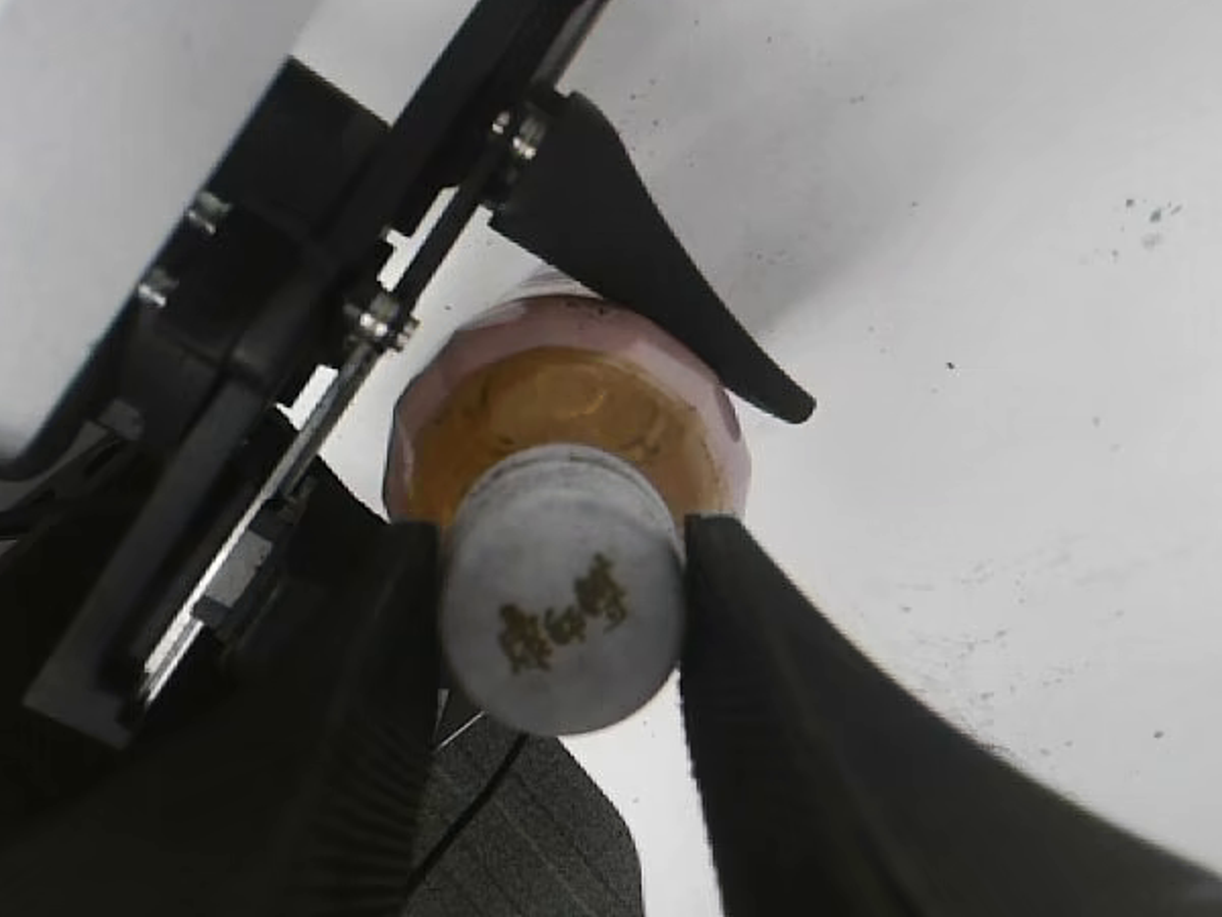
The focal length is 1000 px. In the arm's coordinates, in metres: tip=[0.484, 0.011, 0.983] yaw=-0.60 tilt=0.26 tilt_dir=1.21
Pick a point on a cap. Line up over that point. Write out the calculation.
Cap: at (561, 612)
Going straight down, the gripper lands at: (565, 600)
Gap right in the picture ~ 0.000 m
Gap up in the picture ~ 0.004 m
Picture right, in the arm's axes = (cos(yaw), sin(yaw)) = (cos(-0.60), sin(-0.60)) = (0.825, -0.565)
Picture up, in the arm's axes = (-sin(yaw), cos(yaw)) = (0.565, 0.825)
Move = gap right * picture right + gap up * picture up = 0.000 * (0.825, -0.565) + 0.004 * (0.565, 0.825) = (0.002, 0.003) m
Target = tip + move = (0.484, 0.011) + (0.002, 0.003) = (0.486, 0.014) m
Distance to move = sqrt(0.002**2 + 0.003**2) = 0.004 m
Lined up already (within 0.02 m)? 0.004 < 0.02, so yes
